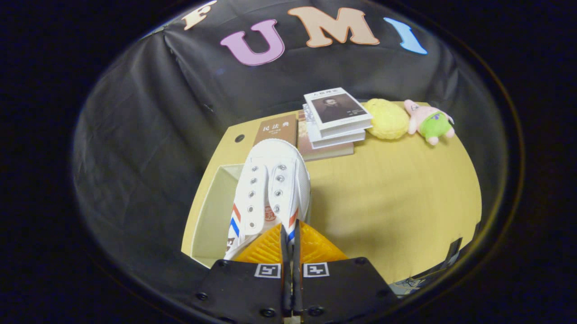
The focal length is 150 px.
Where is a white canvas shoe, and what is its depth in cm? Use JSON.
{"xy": [271, 203], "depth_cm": 14.2}
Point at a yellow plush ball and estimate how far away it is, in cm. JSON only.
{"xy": [389, 122], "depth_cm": 36.3}
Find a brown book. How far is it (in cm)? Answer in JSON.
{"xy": [277, 127], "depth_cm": 58.1}
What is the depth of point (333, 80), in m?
0.599
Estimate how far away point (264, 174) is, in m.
0.156
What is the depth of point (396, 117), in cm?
35.4
